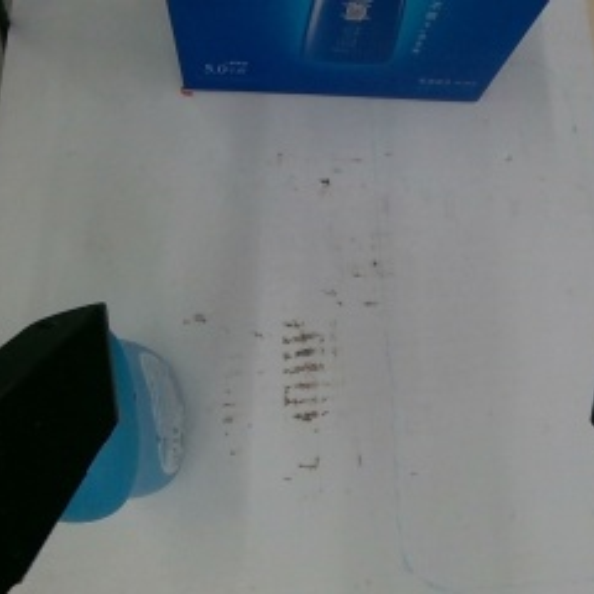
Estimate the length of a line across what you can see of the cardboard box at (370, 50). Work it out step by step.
Actual size: about 24.1 cm
Edge pixels: (179, 50), (511, 50)
Size in pixels = 511 - 179 = 332 px
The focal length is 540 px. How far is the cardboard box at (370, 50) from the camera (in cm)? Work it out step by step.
Distance from the camera = focal length * actual size / size in pixels = 540 * 24.1 / 332 = 39.2 cm
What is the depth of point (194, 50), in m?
0.39
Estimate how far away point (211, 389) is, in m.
0.38
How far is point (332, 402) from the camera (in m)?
0.39
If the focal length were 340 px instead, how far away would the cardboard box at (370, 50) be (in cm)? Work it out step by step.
Distance from the camera = focal length * actual size / size in pixels = 340 * 24.1 / 332 = 24.7 cm
